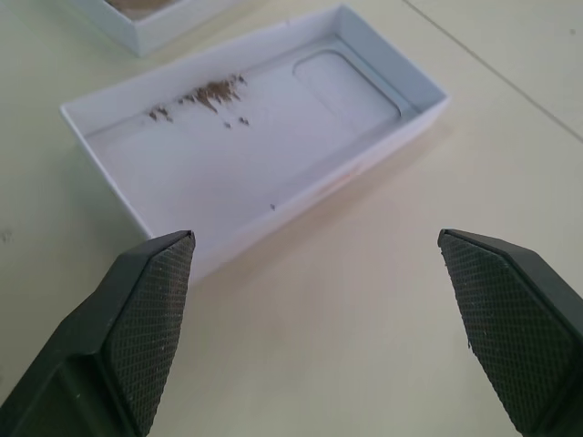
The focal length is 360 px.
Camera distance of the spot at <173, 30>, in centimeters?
It's roughly 23.3 cm from the lens.
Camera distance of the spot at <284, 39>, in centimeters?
It's roughly 24.1 cm from the lens.
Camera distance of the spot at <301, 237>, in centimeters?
It's roughly 18.4 cm from the lens.
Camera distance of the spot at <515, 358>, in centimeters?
It's roughly 6.9 cm from the lens.
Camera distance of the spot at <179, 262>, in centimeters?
It's roughly 8.8 cm from the lens.
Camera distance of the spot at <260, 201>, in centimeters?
It's roughly 18.9 cm from the lens.
